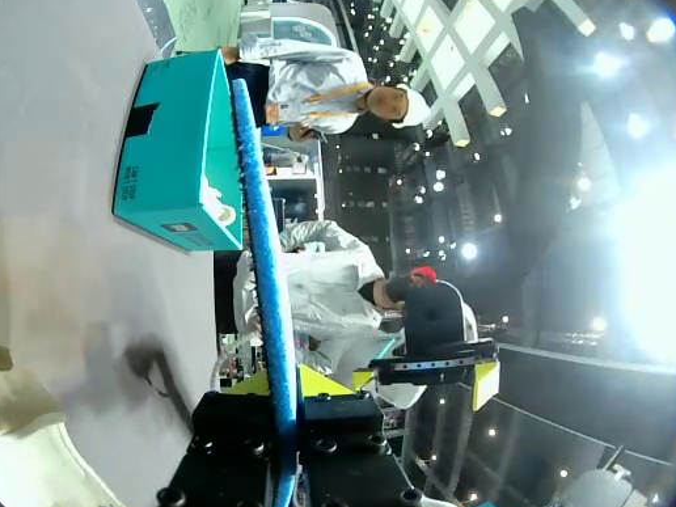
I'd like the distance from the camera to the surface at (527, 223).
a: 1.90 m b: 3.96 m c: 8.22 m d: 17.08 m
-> b
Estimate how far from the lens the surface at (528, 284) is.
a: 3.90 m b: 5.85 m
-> a
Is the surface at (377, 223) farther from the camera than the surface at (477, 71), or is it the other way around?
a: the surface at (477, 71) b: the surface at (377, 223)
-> b
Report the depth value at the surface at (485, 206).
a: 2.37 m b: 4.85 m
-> b
